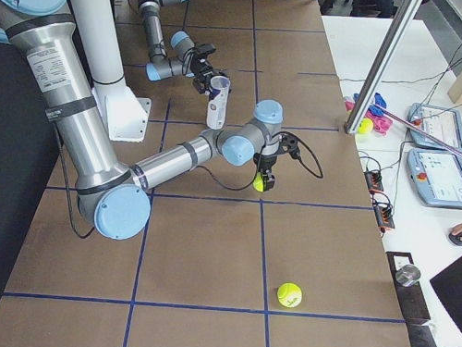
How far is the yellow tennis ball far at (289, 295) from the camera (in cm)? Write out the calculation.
Edges: (277, 295), (301, 295)
Physical size ≈ 6.7 cm
Apparent size = 301 - 277 = 24 px
Focal length ≈ 340 px
Distance from the camera = focal length * physical size / apparent size = 340 * 6.7 / 24 = 94.9 cm
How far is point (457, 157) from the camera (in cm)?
145.9
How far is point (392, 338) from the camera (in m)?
0.966
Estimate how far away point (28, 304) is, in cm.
102.1
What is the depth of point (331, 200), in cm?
124.8
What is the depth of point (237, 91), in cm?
161.7
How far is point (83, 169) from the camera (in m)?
0.663
